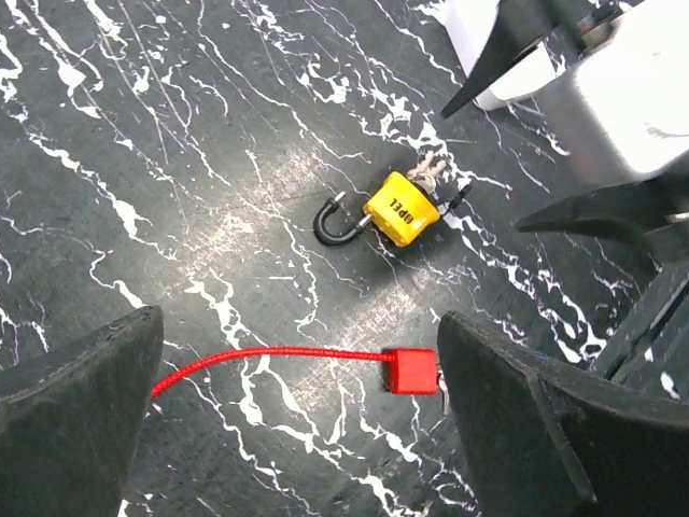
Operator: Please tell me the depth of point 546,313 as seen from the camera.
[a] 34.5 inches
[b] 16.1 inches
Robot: [b] 16.1 inches
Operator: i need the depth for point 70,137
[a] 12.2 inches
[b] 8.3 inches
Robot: [a] 12.2 inches
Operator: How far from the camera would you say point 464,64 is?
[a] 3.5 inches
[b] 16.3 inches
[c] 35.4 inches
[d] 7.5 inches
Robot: [b] 16.3 inches
